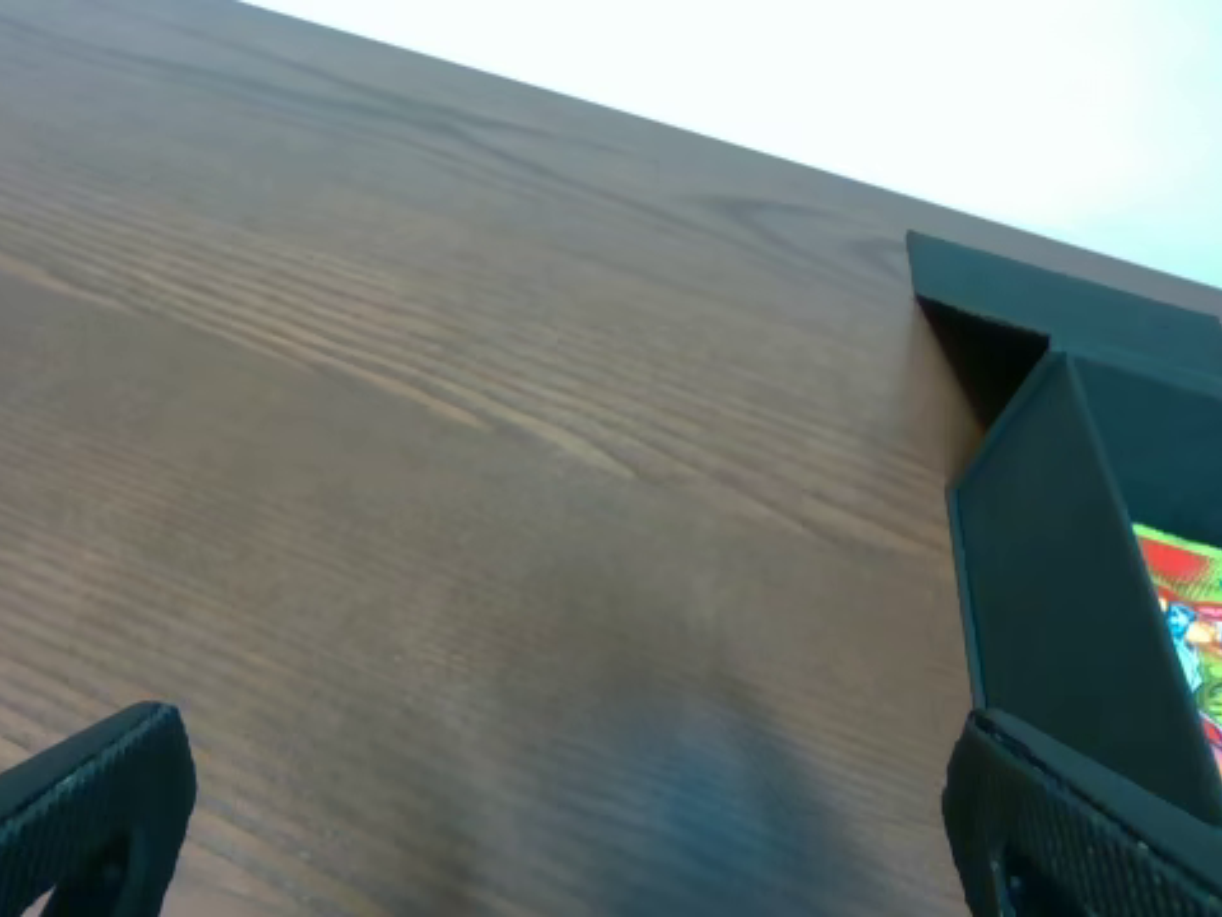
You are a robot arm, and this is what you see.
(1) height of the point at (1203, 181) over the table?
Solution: 0.055 metres
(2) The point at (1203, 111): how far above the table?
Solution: 0.092 metres
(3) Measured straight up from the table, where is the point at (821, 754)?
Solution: 0.000 metres
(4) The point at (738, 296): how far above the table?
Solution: 0.000 metres
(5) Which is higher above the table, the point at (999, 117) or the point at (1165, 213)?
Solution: the point at (999, 117)
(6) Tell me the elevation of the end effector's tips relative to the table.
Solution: 0.137 metres
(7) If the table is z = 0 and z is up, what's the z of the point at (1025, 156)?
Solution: 0.041 metres
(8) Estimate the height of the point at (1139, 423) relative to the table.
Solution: 0.058 metres
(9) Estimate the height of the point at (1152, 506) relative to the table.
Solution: 0.025 metres
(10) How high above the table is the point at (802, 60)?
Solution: 0.059 metres
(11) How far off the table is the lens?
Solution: 0.228 metres
